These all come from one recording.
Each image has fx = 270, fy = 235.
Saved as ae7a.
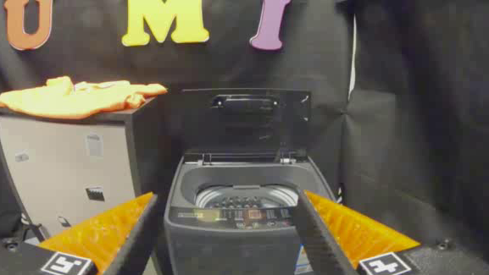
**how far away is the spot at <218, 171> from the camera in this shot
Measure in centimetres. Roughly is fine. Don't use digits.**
Seventy-two centimetres

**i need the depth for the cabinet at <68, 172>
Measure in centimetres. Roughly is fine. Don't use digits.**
Forty-nine centimetres

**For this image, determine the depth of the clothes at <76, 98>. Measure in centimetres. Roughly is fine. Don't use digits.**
Fifty centimetres

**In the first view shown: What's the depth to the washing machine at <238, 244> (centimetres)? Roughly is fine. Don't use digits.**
Fifty-three centimetres

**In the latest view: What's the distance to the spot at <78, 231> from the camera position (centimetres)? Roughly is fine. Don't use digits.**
Ten centimetres

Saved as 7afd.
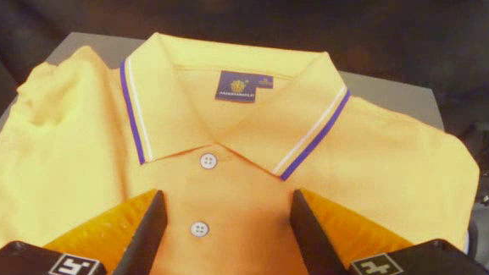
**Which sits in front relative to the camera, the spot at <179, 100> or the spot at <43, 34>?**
The spot at <179, 100>

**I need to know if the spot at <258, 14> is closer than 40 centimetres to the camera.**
Nope

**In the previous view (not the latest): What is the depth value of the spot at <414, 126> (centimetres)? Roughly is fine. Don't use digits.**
Seventy-seven centimetres

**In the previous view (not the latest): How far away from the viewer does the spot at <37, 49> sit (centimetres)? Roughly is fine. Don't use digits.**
Eighty-five centimetres

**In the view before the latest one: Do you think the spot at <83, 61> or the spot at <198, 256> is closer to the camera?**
The spot at <198, 256>

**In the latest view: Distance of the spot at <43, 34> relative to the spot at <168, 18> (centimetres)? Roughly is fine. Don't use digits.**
Thirty-seven centimetres

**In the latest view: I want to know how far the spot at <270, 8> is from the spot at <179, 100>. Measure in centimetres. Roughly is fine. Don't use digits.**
Forty-two centimetres

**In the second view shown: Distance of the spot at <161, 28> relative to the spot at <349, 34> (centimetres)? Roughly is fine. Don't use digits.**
Forty-two centimetres

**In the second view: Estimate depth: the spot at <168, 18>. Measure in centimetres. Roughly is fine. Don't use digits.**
Fifty-one centimetres

